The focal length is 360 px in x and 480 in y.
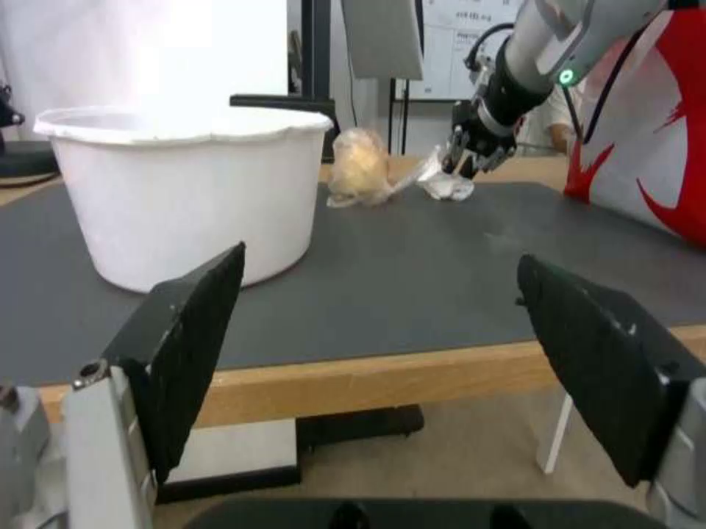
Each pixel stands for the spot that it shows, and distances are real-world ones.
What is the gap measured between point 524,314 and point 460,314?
0.163ft

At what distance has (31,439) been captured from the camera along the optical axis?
2.75 inches

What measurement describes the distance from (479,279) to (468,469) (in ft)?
3.381

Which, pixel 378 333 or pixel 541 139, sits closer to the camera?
pixel 378 333

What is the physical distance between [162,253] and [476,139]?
381 millimetres

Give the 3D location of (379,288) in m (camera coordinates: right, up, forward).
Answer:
(0.023, -0.014, 0.294)

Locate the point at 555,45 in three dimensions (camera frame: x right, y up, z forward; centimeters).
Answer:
(18.9, 15.4, 32.9)

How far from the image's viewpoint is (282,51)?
30.53 inches

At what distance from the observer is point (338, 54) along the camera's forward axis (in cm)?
296.5

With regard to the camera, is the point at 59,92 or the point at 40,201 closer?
the point at 40,201

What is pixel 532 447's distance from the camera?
49.34 inches

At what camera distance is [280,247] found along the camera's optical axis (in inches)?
11.39

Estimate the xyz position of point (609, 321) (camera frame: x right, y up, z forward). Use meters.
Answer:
(0.063, -0.010, 0.086)

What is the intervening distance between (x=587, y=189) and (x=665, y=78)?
0.552 ft

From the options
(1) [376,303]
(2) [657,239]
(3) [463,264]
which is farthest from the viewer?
(2) [657,239]

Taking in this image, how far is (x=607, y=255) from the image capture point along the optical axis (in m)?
0.367

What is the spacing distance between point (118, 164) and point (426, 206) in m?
0.368

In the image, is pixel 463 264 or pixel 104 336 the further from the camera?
pixel 463 264

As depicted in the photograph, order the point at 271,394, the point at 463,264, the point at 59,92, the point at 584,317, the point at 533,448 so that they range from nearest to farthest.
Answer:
the point at 584,317 → the point at 271,394 → the point at 463,264 → the point at 59,92 → the point at 533,448

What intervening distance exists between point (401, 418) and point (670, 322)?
108.4 cm

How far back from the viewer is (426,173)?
1.672 ft

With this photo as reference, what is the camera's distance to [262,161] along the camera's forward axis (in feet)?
0.808

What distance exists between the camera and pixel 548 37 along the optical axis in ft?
1.088
